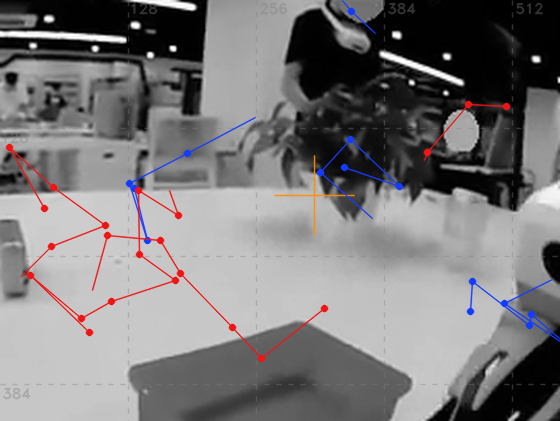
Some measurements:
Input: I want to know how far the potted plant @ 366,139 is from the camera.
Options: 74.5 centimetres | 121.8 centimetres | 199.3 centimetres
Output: 74.5 centimetres
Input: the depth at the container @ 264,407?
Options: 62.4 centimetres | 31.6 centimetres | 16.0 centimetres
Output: 31.6 centimetres
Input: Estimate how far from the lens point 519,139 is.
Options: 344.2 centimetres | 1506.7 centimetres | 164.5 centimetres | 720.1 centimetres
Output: 164.5 centimetres
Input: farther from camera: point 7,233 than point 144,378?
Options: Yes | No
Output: Yes
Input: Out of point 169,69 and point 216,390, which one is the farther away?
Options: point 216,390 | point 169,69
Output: point 169,69
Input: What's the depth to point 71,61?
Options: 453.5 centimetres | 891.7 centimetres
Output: 453.5 centimetres
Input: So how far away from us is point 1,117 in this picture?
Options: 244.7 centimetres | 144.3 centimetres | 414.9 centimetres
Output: 414.9 centimetres
